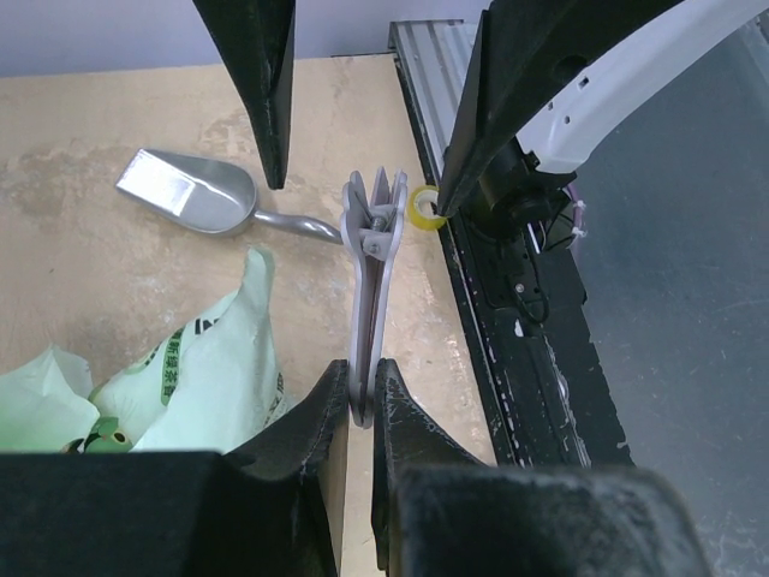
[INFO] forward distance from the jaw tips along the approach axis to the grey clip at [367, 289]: 0.035 meters
